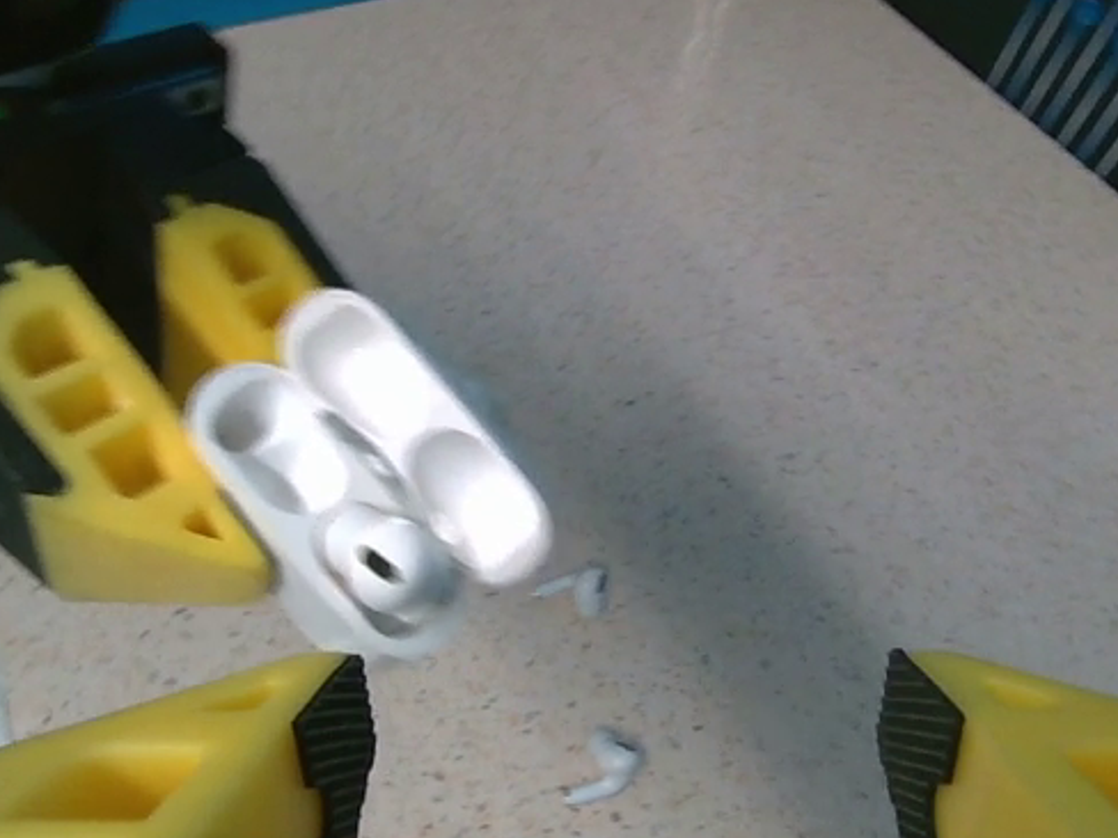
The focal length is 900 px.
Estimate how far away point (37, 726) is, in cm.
34.1
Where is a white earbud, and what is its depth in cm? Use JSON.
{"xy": [617, 754], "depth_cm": 35.4}
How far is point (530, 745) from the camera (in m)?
0.357
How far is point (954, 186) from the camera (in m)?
0.608
